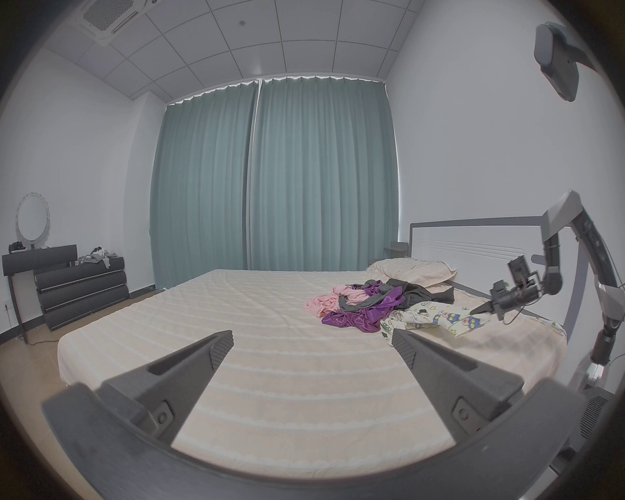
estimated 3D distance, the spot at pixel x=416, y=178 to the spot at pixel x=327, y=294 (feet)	4.6
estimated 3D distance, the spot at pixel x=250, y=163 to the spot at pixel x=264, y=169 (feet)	0.6
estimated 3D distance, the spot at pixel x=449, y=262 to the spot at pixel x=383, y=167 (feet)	4.3
